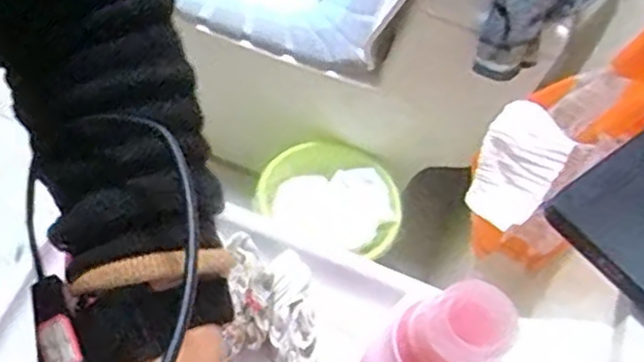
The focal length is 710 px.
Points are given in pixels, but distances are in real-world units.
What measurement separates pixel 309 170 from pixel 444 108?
28.6cm

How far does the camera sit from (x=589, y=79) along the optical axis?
2.471ft

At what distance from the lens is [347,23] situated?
1.155 meters

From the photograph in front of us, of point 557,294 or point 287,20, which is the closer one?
point 557,294

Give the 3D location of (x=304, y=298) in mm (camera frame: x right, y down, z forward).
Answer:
(-17, 100, 607)

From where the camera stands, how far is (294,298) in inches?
23.80

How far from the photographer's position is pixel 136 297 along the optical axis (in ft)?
1.024

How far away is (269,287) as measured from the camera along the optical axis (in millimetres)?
600

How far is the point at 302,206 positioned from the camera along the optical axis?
1.322m

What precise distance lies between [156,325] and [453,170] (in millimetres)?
936

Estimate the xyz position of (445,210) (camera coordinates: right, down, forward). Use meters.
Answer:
(0.195, 0.051, 1.237)

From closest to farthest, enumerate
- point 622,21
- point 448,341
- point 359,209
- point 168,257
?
point 168,257 < point 448,341 < point 622,21 < point 359,209

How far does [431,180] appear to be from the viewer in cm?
124.0

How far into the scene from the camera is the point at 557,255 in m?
0.807

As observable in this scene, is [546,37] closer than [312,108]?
Yes

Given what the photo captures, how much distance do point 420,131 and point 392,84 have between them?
3.58 inches

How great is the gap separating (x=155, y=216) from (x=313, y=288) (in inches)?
13.05

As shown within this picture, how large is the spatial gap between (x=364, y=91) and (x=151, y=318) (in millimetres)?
964

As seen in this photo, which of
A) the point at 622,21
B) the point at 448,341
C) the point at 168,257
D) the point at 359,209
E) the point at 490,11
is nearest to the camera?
the point at 168,257

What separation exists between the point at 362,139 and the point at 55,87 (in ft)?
3.188

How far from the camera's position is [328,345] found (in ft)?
2.064

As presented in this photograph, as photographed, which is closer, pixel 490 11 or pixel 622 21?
pixel 490 11

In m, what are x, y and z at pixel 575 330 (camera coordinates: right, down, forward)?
(0.193, 0.119, 0.605)
